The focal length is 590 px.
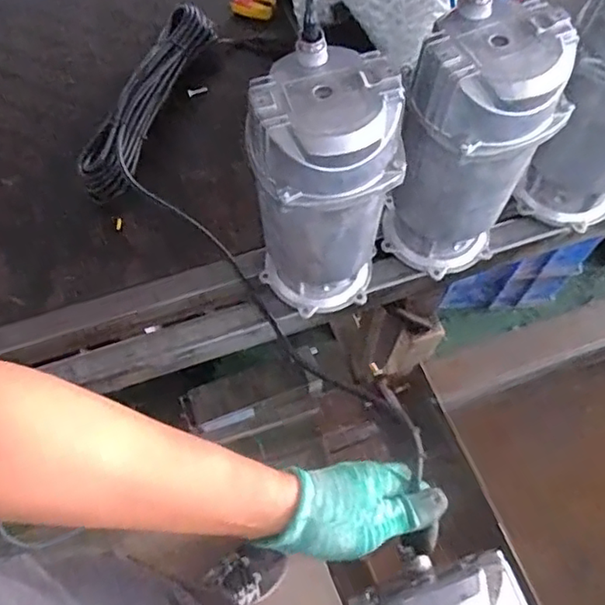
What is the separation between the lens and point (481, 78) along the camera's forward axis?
0.466 meters

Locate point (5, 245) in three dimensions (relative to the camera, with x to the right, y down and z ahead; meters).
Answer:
(-0.401, -0.078, 0.761)

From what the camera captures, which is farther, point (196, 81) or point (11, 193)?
point (196, 81)

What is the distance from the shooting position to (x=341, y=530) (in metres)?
0.436

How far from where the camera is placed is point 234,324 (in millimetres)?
696

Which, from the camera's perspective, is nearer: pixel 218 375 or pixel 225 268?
pixel 225 268

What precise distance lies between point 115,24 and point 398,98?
844mm

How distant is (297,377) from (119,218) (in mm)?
726

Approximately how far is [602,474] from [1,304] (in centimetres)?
76.8

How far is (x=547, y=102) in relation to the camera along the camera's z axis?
48.5 centimetres

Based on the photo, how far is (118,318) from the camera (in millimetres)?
710

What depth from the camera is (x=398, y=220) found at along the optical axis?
2.359 feet

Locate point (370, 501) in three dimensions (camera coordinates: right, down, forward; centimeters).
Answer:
(4.9, 14.6, 45.8)

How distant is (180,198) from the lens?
776 millimetres

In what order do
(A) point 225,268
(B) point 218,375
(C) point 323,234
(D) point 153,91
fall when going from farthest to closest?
(B) point 218,375 → (D) point 153,91 → (A) point 225,268 → (C) point 323,234

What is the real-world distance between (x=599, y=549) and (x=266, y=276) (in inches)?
19.75

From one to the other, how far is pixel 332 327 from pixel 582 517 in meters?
0.736

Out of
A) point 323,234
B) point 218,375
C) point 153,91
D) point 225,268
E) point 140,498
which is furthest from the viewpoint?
point 218,375

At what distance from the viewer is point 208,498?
423mm

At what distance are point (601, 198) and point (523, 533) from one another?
0.414 meters

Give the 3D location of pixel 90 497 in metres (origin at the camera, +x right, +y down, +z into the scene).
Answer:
(-0.141, 0.128, 0.393)

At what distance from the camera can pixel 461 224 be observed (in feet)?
2.092

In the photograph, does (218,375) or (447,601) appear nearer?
(447,601)
